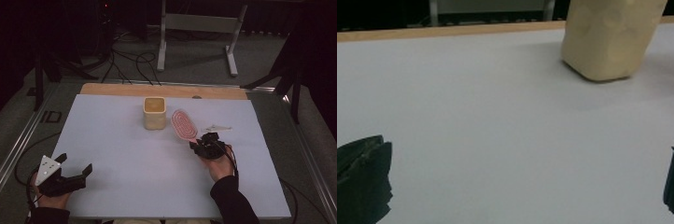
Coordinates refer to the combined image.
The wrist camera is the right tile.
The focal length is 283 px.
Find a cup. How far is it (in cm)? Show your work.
Location: (613, 26)
Endpoints: (565, 31), (653, 31)
Apparent size = 653 - 565 = 88 px
Real size: about 9.9 cm
Distance = focal length * real size / apparent size = 283 * 9.9 / 88 = 31.8 cm
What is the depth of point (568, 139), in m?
0.26
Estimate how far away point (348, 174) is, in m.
0.07
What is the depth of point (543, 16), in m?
1.82
